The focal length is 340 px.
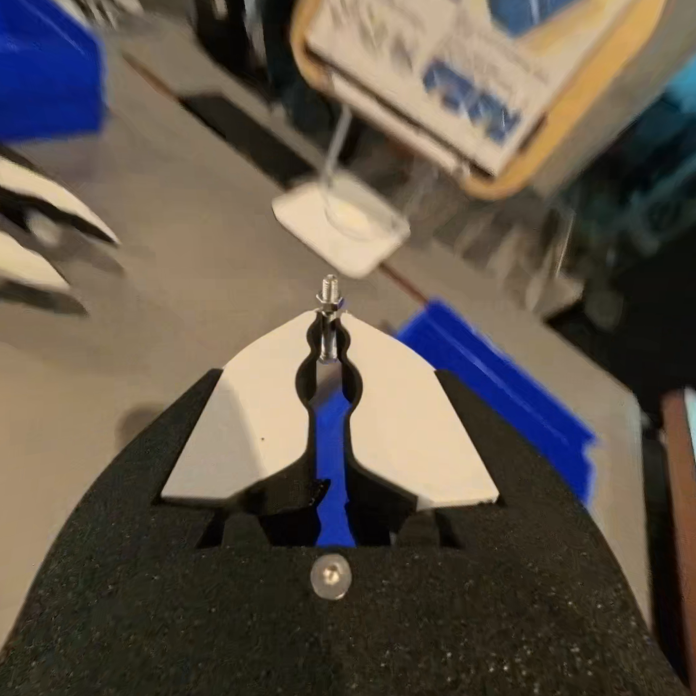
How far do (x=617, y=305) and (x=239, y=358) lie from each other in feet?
3.096

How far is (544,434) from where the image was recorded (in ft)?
1.199

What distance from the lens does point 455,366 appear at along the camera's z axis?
0.385 meters

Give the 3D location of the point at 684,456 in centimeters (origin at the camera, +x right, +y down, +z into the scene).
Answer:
(45.4, 14.8, 48.9)

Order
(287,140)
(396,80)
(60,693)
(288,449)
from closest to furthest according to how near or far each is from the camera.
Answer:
(60,693), (288,449), (396,80), (287,140)

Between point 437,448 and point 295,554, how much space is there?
0.036m

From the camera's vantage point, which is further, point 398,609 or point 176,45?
point 176,45

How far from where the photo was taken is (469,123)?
401 mm

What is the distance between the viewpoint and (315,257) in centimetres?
47.6

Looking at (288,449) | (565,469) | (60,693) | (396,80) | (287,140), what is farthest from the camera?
(287,140)

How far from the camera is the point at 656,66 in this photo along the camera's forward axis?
2.509m

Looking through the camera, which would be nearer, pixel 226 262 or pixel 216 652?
pixel 216 652

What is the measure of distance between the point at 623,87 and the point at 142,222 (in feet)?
12.140

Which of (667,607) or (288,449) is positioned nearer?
(288,449)

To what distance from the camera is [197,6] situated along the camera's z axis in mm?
2034

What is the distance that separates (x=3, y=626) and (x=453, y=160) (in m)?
0.555

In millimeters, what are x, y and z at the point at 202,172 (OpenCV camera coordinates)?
(-210, -251, 470)

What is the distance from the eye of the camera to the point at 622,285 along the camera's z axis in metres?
0.947

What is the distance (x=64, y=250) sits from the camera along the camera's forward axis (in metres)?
0.325

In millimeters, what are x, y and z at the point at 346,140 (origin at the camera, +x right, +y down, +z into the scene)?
(-20, -1235, 1998)

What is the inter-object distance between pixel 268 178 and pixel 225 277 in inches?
9.09

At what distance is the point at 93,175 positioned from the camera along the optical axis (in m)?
0.389

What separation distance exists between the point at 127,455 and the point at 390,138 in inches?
117.67
